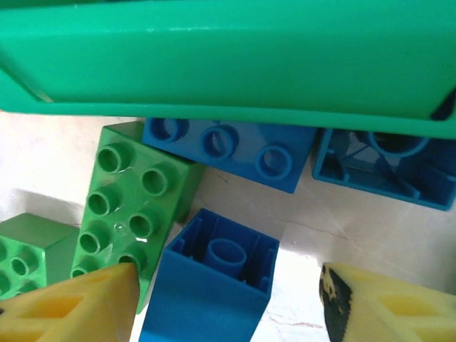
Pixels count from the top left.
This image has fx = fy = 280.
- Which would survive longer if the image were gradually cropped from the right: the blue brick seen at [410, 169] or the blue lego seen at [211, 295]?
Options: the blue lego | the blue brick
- the blue lego
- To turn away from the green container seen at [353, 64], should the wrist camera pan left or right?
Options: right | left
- left
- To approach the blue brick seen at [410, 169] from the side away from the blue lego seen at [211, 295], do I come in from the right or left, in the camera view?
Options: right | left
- right
